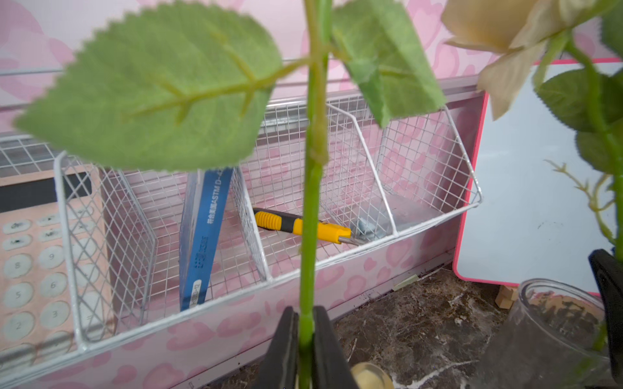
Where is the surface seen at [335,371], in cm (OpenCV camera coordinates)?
(0.9, 4.5, 5.9)

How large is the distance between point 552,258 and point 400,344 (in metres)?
0.301

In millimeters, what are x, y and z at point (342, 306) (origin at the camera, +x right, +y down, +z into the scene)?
(83, 227, 467)

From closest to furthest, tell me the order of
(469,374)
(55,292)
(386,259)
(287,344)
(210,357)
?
1. (287,344)
2. (55,292)
3. (469,374)
4. (210,357)
5. (386,259)

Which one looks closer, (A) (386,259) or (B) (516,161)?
(B) (516,161)

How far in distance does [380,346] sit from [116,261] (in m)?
0.405

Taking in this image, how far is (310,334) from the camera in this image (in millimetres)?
74

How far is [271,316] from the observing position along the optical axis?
41.4 cm

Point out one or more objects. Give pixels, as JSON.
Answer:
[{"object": "clear glass vase", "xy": [555, 320]}]

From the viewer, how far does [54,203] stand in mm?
176

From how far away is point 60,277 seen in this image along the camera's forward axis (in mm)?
163

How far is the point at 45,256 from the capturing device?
16.4cm

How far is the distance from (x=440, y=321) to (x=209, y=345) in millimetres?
422

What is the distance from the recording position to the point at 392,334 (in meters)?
0.398

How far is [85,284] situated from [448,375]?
474mm

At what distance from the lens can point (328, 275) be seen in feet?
1.428

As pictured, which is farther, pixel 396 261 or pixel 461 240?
pixel 396 261

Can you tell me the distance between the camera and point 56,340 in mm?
153
